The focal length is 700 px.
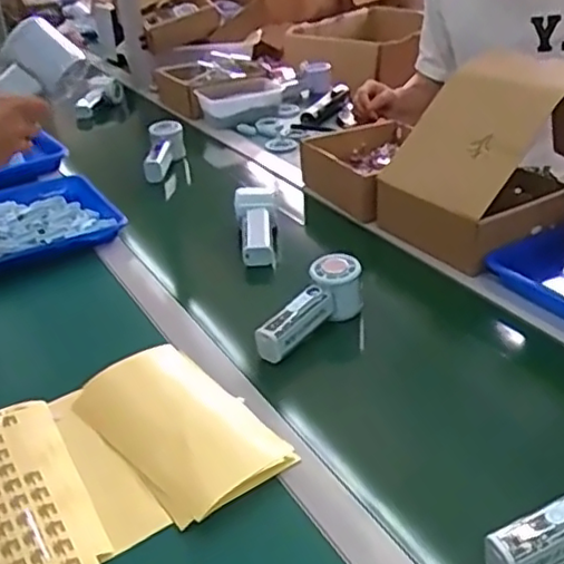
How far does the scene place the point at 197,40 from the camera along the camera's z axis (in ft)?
5.523

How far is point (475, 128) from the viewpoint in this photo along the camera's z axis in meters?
0.851

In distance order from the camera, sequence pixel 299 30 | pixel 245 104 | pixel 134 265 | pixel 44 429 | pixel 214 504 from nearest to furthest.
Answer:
1. pixel 214 504
2. pixel 44 429
3. pixel 134 265
4. pixel 245 104
5. pixel 299 30

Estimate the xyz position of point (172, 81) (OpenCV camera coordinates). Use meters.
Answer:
(-0.231, -0.421, 1.499)

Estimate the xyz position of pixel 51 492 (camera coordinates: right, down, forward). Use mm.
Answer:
(-192, 175, 582)

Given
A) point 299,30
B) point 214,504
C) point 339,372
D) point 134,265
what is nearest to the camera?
point 214,504

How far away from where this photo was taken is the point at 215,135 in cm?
138.5

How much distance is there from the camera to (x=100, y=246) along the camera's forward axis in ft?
3.231

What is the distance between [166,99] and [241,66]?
18.4cm

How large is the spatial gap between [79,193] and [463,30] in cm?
84.5

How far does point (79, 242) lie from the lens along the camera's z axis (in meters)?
0.954

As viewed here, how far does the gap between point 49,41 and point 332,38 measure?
1.695m

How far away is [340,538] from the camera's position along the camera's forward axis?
0.565 metres

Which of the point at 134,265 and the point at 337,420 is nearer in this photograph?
the point at 134,265

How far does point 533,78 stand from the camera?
81.0 cm

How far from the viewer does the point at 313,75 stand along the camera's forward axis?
155.8 cm

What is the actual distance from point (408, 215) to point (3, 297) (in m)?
0.540

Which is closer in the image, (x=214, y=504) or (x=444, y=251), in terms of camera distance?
(x=214, y=504)

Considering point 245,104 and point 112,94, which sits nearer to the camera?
point 245,104

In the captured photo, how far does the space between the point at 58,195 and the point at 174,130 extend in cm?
28.5

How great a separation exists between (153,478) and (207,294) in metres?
0.990

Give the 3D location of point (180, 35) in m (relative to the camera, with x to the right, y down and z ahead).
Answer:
(-0.235, -0.571, 1.651)

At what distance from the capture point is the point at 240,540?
0.559m
